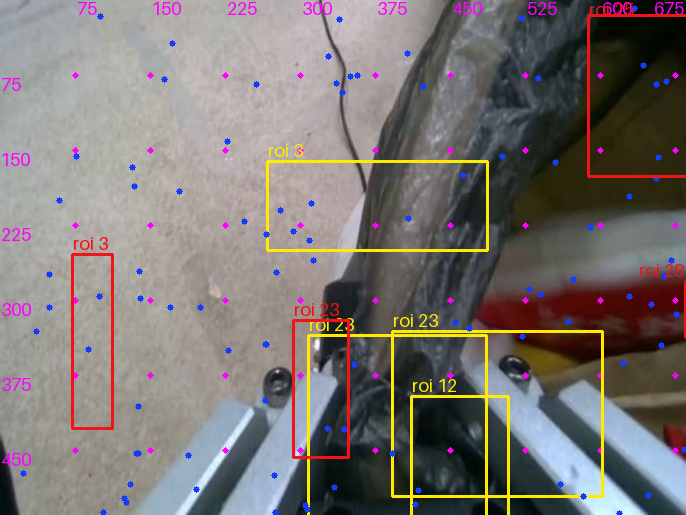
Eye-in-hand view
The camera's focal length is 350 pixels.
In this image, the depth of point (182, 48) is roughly 63.7 cm.
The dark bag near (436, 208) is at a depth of 9.0 cm.
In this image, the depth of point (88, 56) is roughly 63.0 cm.
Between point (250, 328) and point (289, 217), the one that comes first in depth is point (250, 328).
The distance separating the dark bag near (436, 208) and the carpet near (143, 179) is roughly 50.9 cm.
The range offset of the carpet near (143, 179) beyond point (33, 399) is 13.7 cm.
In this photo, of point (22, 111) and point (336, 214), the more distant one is point (22, 111).
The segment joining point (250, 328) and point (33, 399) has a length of 22.2 cm.
